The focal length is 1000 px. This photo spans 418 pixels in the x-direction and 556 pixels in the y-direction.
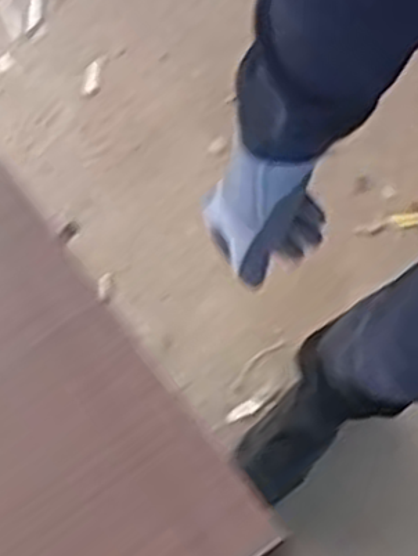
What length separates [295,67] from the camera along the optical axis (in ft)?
1.85

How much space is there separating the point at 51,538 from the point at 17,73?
0.94m

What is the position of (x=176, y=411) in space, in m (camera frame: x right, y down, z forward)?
(-0.033, 0.133, 1.005)

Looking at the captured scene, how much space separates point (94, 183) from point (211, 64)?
0.935 ft

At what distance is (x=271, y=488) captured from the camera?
4.368 feet

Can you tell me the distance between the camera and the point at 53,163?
5.262 feet

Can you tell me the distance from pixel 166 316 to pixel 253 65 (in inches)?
33.48

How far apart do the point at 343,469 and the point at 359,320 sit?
0.42m

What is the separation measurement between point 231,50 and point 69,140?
31.1cm

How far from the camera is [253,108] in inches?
25.82

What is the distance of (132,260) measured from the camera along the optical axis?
1517 millimetres

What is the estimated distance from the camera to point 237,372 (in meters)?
1.44

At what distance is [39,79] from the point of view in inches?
65.94

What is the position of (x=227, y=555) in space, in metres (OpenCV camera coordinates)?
(0.017, 0.259, 0.951)

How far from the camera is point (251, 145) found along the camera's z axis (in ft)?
2.22

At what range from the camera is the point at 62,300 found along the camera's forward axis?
105.6 cm

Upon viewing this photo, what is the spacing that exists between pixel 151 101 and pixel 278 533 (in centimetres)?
87.0

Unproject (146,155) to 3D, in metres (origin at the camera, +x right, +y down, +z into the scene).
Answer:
(-0.102, -0.199, 1.603)
